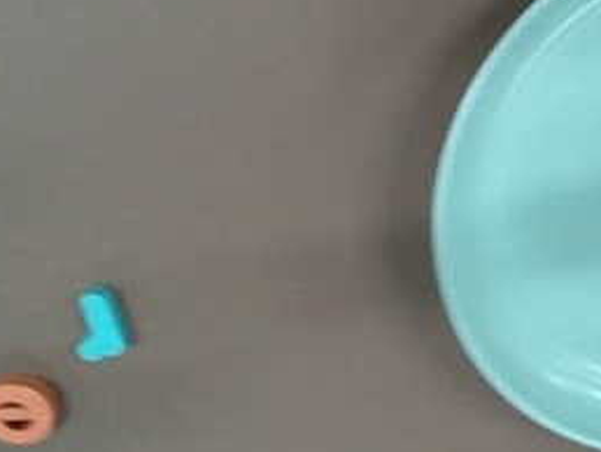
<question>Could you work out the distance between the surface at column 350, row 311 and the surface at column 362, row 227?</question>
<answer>The actual distance between the surface at column 350, row 311 and the surface at column 362, row 227 is close to 3.4 cm.</answer>
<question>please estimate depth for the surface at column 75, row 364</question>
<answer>Measured from the camera, the surface at column 75, row 364 is 35.1 cm away.</answer>
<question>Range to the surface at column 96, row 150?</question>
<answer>The picture puts the surface at column 96, row 150 at a depth of 32.0 cm.</answer>
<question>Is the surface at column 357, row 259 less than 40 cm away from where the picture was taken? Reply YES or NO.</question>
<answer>YES</answer>
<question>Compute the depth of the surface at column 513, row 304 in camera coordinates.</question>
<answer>The range from the camera to the surface at column 513, row 304 is 31.9 cm.</answer>
